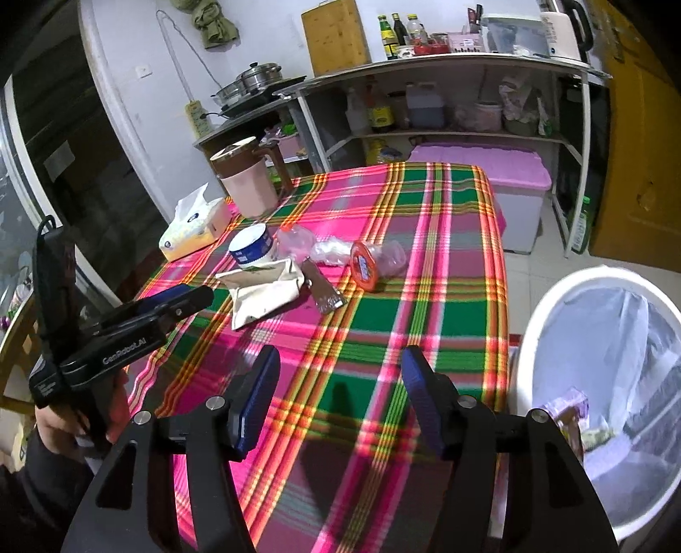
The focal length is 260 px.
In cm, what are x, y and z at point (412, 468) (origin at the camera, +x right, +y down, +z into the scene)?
(4.5, 11.2, 12.7)

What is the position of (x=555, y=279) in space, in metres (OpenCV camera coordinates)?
(0.777, -0.025, 0.700)

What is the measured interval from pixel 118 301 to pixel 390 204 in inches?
54.86

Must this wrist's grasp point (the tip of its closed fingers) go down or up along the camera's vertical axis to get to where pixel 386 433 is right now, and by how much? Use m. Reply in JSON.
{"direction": "down", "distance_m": 0.059}

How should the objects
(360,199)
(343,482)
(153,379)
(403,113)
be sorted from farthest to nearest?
1. (403,113)
2. (360,199)
3. (153,379)
4. (343,482)

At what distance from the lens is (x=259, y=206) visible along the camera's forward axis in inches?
16.79

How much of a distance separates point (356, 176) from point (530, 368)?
0.40 m

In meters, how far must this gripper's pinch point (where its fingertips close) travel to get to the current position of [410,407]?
0.07

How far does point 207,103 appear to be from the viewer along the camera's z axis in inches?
43.48

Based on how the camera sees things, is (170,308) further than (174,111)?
No

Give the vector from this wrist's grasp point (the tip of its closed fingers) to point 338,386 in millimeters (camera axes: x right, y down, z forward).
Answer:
(-1, 38, 57)

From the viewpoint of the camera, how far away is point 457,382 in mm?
158

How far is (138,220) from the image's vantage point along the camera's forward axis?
6.825 feet

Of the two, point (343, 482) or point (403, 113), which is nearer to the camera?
point (343, 482)

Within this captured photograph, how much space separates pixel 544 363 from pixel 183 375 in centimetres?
37.3

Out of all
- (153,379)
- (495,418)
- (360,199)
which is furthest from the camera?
(360,199)

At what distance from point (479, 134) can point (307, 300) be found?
101.2 centimetres

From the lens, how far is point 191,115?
3.398 ft

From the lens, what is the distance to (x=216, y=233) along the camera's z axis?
42.4cm

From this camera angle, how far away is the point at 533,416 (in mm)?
61

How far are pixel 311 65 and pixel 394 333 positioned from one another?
140.3 centimetres

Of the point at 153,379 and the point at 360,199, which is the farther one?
the point at 360,199

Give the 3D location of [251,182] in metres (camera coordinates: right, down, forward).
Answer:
(-0.144, -0.171, 0.394)

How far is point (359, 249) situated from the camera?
0.746 feet

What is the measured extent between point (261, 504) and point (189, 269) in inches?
14.80

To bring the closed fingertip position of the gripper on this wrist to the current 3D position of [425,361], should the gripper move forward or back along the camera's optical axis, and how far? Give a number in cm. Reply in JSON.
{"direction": "back", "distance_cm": 2.7}

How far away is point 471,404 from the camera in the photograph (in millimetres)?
72
